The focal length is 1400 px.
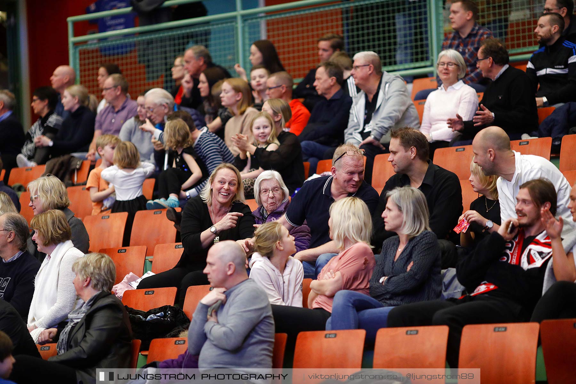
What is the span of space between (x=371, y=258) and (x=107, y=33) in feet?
33.5

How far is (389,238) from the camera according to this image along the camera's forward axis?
7.17 meters

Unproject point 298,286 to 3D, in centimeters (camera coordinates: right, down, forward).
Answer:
(5, 48, 714)

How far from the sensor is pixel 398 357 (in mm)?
5914

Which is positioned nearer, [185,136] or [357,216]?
[357,216]

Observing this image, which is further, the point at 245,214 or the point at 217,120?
the point at 217,120

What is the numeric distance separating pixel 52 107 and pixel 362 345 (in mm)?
10101

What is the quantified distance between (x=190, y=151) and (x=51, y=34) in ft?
30.7

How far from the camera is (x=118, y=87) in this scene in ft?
47.9

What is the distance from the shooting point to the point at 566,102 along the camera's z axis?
35.9ft

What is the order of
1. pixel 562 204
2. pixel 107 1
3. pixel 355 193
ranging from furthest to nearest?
pixel 107 1 → pixel 355 193 → pixel 562 204

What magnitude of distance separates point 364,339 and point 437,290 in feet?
2.03

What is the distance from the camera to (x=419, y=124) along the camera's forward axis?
11.5 metres

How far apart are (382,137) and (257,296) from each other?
17.7ft

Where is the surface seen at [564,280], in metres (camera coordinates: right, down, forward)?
(1.15, 0.37, 5.85)

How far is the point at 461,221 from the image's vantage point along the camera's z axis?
7.21 metres

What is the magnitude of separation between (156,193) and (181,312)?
4613mm

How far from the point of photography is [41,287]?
8328 mm

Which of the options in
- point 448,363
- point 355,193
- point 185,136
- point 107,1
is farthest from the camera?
point 107,1

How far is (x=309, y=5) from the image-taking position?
15141 mm

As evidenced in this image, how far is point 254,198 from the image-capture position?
1091 centimetres

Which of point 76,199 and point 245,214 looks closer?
point 245,214

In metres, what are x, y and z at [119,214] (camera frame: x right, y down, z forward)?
(-1.32, 0.17, 11.02)
